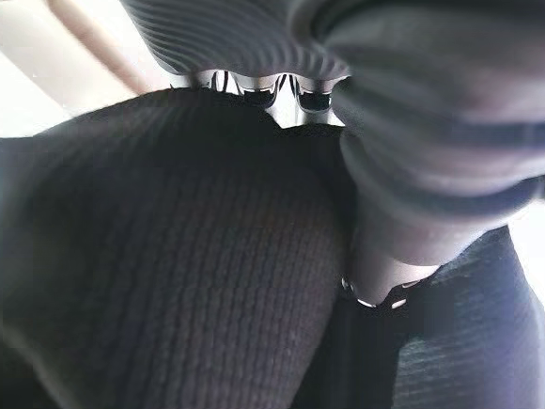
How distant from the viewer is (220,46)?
0.076 m

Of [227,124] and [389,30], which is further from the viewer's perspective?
[227,124]

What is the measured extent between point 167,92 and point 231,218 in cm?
4.2

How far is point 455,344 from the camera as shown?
0.076 metres

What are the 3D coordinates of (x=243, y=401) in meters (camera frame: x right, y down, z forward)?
(-0.006, 0.042, 0.059)

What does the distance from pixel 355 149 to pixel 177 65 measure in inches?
2.28

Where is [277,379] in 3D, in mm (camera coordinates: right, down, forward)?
(1, 41, 66)

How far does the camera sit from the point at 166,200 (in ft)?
0.203

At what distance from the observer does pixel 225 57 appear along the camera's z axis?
8.1 cm

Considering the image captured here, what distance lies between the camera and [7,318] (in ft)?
0.181

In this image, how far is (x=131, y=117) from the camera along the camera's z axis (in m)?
0.071

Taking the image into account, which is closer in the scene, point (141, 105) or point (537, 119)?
point (537, 119)

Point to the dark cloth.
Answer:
(189, 270)

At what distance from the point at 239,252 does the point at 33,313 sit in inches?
1.59

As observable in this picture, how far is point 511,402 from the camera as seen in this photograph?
0.075 metres

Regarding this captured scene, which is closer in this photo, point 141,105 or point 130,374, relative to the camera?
point 130,374

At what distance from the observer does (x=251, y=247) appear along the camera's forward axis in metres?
0.067
